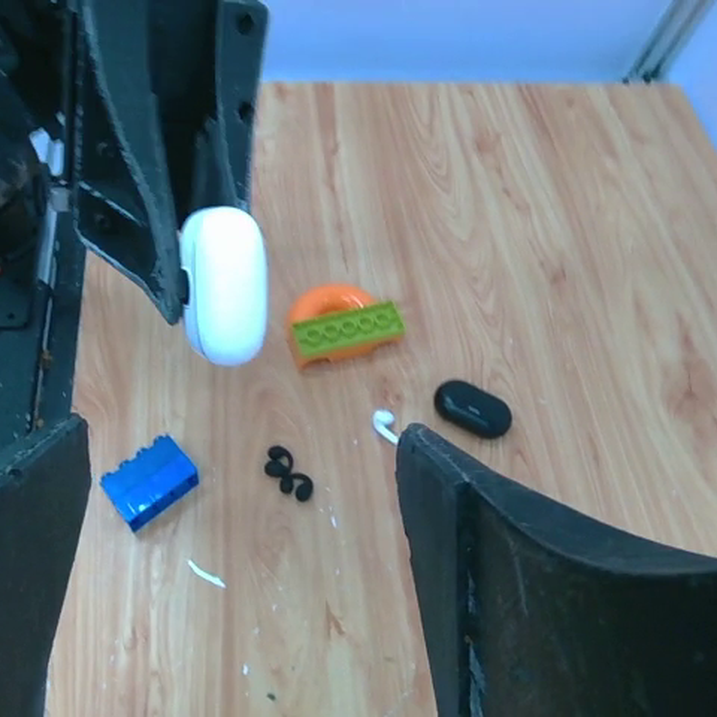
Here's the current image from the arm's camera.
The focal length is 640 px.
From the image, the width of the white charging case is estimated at 2.6 centimetres.
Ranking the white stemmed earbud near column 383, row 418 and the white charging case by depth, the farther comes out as the white stemmed earbud.
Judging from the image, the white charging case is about 5.1 centimetres long.
